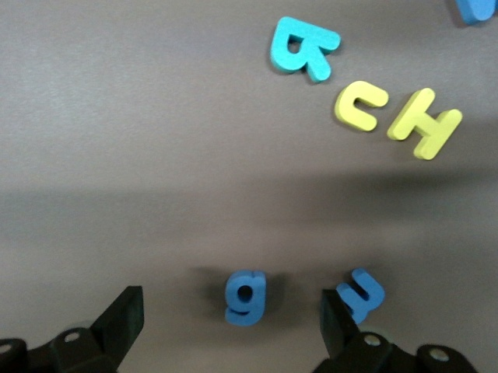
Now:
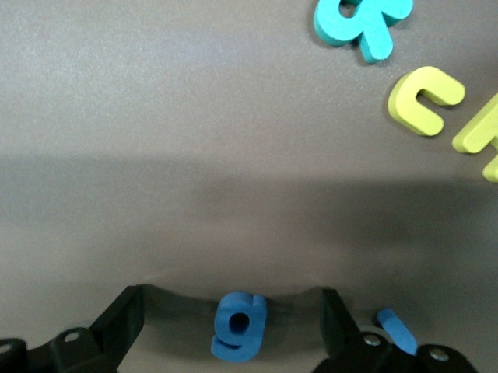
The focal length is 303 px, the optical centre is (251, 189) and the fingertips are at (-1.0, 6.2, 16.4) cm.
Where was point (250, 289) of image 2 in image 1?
[251, 265]
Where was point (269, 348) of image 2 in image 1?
[271, 311]
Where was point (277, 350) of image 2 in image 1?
[277, 312]
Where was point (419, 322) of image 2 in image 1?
[384, 274]
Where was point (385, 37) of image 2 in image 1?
[324, 64]
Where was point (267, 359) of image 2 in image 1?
[271, 321]
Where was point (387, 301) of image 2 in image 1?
[358, 262]
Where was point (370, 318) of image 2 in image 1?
[347, 277]
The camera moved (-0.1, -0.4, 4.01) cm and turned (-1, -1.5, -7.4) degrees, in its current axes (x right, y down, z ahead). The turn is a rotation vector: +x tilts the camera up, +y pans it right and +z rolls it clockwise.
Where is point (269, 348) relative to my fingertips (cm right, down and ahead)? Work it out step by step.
In image 1: (271, 311)
Lens distortion: small
With the camera's turn undone = (271, 311) rotated by (1, 1.5, 7.4) degrees = (263, 307)
Disparity in y = 307 - 348 = -41 px
Pixels from centre = 307 - 189 = 118 px
Depth = (focal length × move down - pixels from centre × move ahead) / disparity = (303 × (-0.4) - 118 × 4.01) / (-41) = (-121.2 - 473.18) / (-41) = -594.38 / (-41) = 14.5 cm
Right of the camera = (x - centre x) × depth / focal length = (269 - 251) × 14.5 / 303 = 0.9 cm
Down from the camera = (y - centre y) × depth / focal length = (348 - 189) × 14.5 / 303 = 7.6 cm
From the fingertips = (right, down, depth) - fingertips = (0.9, 7.6, 14.5) - (-1.0, 6.2, 16.4) = (1.9, 1.4, -1.9) cm
Between the fingers? maybe
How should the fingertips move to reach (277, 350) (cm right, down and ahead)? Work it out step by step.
In image 1: (277, 312)
Lens distortion: small
With the camera's turn undone = (277, 312) rotated by (1, 1.5, 7.4) degrees = (269, 309)
Disparity in y = 309 - 350 = -41 px
Pixels from centre = 309 - 189 = 120 px
Depth = (focal length × move down - pixels from centre × move ahead) / disparity = (303 × (-0.4) - 120 × 4.01) / (-41) = (-121.2 - 481.2) / (-41) = -602.4 / (-41) = 14.7 cm
Right of the camera = (x - centre x) × depth / focal length = (277 - 251) × 14.7 / 303 = 1.3 cm
Down from the camera = (y - centre y) × depth / focal length = (350 - 189) × 14.7 / 303 = 7.8 cm
From the fingertips = (right, down, depth) - fingertips = (1.3, 7.8, 14.7) - (-1.0, 6.2, 16.4) = (2.3, 1.6, -1.7) cm
Between the fingers? maybe
